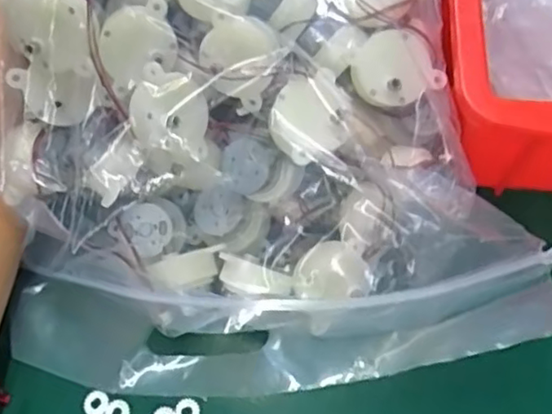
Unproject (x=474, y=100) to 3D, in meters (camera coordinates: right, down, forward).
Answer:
(0.074, -0.040, 0.227)

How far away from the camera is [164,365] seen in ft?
0.831

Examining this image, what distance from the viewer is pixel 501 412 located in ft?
0.881

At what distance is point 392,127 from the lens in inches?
10.83

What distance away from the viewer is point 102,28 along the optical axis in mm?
238

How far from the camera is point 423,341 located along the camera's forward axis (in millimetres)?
239

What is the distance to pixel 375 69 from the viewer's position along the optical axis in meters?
0.247

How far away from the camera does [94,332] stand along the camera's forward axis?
263 millimetres

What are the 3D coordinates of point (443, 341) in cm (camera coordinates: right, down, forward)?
(6.2, 4.8, 23.7)

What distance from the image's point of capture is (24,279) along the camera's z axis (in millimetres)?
296

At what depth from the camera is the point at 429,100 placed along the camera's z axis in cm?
26.4
